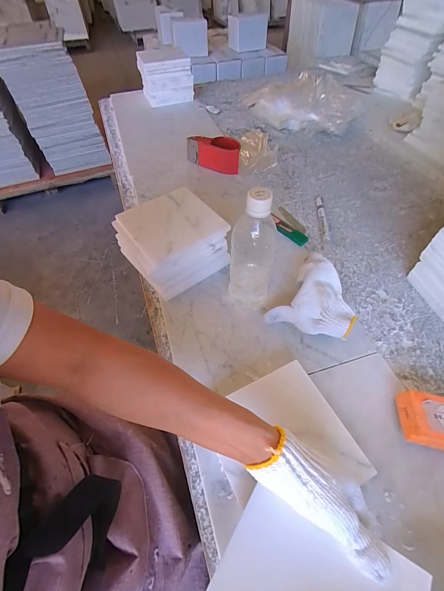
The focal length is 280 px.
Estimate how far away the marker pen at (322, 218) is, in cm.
62.6
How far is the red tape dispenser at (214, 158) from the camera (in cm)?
74.5
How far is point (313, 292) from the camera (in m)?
0.409
